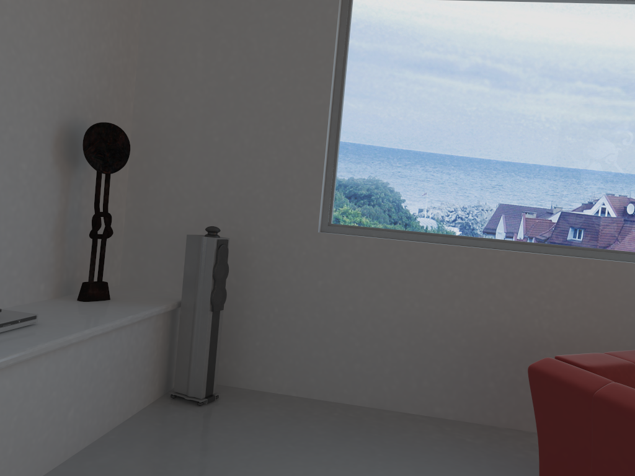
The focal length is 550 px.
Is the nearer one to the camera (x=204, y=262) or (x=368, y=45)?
(x=204, y=262)

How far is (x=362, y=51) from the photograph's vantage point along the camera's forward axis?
3.98m

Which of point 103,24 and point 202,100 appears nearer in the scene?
point 103,24

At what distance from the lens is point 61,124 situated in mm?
3354

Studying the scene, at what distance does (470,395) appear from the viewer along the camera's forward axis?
12.4 ft

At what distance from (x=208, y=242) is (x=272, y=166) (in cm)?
77

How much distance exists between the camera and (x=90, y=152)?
3.37 m

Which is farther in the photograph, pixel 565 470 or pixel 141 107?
pixel 141 107

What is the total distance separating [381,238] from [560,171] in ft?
4.27

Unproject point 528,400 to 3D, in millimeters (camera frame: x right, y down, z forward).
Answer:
(1419, 1097, 3706)

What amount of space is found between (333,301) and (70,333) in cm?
184

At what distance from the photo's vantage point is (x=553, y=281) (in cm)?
366

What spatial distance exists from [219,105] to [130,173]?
2.83ft

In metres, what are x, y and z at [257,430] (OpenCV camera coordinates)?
(-0.36, 1.16, 3.30)

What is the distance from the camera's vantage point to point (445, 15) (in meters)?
3.87

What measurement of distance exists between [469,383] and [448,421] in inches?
11.7

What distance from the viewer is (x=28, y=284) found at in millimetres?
3204

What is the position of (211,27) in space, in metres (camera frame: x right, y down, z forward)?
(-0.78, -1.55, 4.04)

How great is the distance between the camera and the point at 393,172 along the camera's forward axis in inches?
156

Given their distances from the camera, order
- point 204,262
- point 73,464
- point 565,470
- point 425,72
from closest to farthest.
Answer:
point 565,470, point 73,464, point 204,262, point 425,72

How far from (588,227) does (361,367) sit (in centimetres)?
183

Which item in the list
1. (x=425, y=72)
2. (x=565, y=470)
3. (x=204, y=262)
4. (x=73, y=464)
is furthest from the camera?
(x=425, y=72)

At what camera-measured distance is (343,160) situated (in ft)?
13.2
